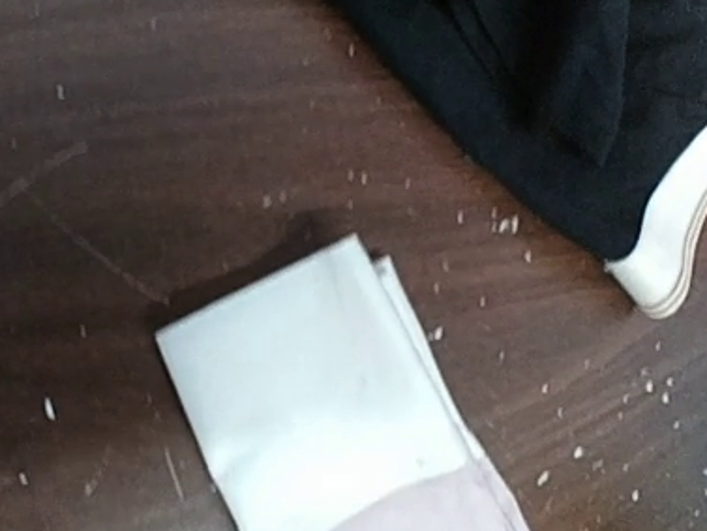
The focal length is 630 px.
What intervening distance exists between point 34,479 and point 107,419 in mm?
28

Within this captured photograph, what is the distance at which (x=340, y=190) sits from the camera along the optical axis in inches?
7.90

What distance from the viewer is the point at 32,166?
165 millimetres

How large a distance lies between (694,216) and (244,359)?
0.19 m

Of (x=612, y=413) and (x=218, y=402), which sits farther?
(x=612, y=413)

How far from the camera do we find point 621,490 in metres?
0.23

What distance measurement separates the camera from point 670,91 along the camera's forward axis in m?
0.23

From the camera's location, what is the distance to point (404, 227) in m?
0.21

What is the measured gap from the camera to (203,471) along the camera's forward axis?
171mm

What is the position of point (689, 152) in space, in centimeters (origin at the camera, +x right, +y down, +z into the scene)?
(13.9, -4.5, 23.3)

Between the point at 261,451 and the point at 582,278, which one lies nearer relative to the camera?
the point at 261,451

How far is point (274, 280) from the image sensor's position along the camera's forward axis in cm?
18.7

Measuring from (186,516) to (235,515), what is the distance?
0.01 metres

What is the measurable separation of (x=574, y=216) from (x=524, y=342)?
0.159 feet

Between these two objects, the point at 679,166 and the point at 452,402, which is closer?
the point at 452,402

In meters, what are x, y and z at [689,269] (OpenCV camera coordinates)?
(0.137, 0.002, 0.232)

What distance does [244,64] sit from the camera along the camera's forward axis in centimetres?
19.5

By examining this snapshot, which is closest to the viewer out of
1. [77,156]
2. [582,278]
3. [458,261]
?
[77,156]

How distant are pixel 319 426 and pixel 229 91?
10.8cm

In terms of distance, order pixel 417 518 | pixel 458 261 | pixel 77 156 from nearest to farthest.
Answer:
1. pixel 77 156
2. pixel 417 518
3. pixel 458 261

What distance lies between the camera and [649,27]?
22.2 cm

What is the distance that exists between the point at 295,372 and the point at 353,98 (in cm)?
9.3

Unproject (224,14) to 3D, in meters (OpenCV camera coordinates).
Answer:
(-0.042, -0.084, 0.195)
